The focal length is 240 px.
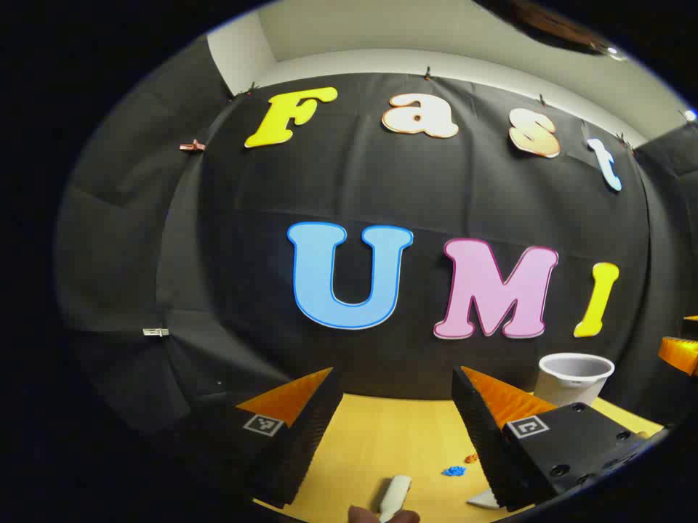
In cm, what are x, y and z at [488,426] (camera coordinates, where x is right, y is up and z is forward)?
(5.0, -7.5, 5.7)

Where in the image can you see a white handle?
[395, 497]

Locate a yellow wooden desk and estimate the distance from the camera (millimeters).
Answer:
(381, 435), 454 millimeters

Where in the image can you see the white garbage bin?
[576,376]

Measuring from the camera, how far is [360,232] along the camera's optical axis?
0.583 meters

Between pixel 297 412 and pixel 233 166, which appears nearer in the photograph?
pixel 297 412

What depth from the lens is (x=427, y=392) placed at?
1.848 feet

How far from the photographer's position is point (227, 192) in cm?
67.6

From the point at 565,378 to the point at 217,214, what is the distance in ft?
3.569

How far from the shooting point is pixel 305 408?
0.089 metres

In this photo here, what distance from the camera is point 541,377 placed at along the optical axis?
0.351 meters

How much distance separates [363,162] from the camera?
0.593 metres

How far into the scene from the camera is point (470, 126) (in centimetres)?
54.2

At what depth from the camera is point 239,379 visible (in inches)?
25.22

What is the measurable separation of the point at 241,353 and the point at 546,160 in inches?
48.28

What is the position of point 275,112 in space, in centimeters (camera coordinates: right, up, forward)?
(-30.9, 62.1, 67.5)

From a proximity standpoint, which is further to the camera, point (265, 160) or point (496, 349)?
point (265, 160)

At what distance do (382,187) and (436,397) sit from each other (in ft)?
2.351

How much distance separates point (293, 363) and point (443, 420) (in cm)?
49.5

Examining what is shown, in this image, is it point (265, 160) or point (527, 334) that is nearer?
point (527, 334)
